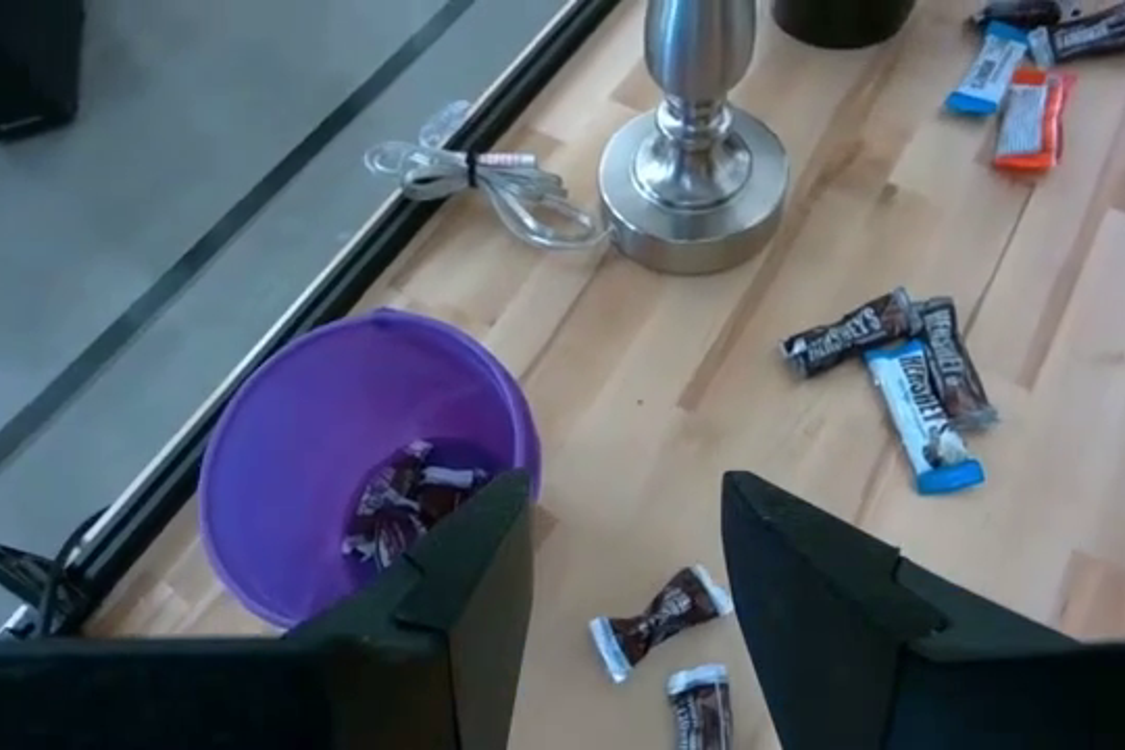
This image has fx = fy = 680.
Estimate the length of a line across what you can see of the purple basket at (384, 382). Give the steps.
True size ≈ 14.6 cm
Edge pixels: (202, 530), (506, 371)
Size in pixels = √((506 − 202)² + (530 − 371)²) = 343 px
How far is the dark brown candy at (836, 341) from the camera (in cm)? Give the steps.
True size ≈ 8.1 cm
Edge pixels: (789, 363), (912, 308)
Size in pixels = √((912 − 789)² + (363 − 308)²) = 135 px
Distance = focal length × true size ÷ size in pixels = 680 × 8.1 ÷ 135 = 40.8 cm
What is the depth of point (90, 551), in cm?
39.3
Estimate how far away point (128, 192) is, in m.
1.80
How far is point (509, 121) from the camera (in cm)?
52.9
